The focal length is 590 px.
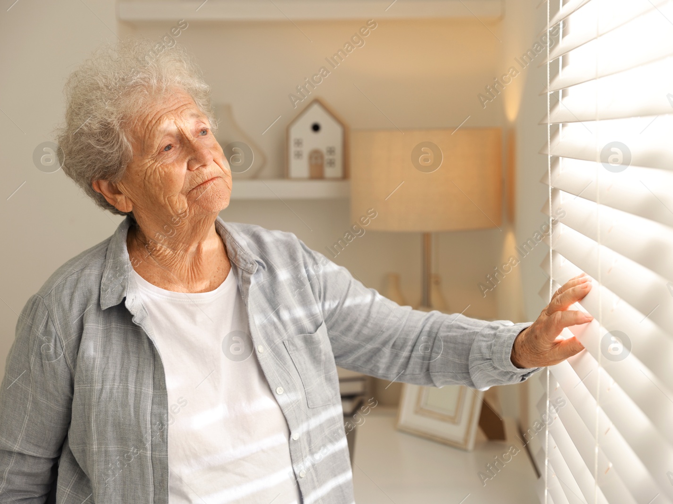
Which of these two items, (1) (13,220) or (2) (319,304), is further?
(1) (13,220)

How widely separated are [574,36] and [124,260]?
865 mm

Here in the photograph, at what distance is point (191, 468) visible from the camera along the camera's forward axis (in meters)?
1.05

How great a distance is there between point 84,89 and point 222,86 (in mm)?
1249

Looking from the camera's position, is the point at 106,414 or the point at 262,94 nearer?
the point at 106,414

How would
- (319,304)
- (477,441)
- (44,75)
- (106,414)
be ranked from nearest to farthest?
(106,414) → (319,304) → (477,441) → (44,75)

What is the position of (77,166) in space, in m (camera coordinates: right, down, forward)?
(-0.52, -0.17, 1.18)

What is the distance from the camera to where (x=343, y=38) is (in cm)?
230

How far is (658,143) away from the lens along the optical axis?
66cm

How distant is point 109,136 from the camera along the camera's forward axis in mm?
1114

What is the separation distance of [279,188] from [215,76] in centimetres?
55

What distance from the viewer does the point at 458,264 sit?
2.38m

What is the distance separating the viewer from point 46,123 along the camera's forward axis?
2116 mm

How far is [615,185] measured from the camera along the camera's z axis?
763 mm

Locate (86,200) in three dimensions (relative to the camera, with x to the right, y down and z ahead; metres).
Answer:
(-0.90, -0.19, 2.14)

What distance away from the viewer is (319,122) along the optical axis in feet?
7.46

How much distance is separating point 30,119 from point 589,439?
205cm

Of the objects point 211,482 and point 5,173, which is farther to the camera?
point 5,173

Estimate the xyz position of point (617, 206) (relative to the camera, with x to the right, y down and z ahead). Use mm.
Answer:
(347, -57, 735)

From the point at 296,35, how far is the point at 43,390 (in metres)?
1.70

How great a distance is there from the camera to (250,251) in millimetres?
1225

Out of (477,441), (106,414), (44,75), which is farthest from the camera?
(44,75)

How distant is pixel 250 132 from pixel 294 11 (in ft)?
1.65
